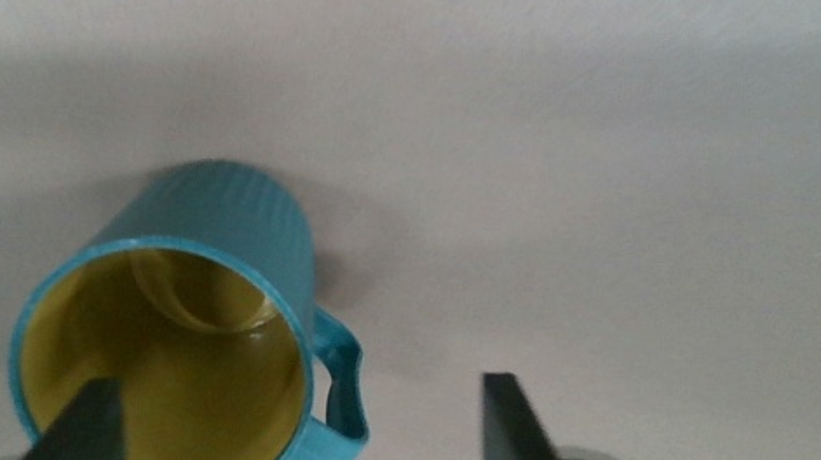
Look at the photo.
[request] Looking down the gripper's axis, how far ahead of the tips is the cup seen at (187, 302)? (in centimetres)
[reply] 9.7 cm
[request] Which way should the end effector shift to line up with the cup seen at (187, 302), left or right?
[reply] left
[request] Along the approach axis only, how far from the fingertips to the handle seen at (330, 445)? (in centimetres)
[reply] 4.6 cm
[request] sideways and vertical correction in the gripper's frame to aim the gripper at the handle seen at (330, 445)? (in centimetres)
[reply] right: 0.6 cm, down: 4.1 cm
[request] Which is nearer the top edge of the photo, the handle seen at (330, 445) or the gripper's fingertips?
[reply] the gripper's fingertips
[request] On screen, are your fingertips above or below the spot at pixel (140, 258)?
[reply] below
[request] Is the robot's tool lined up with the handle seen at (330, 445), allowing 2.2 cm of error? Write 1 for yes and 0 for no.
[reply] 0
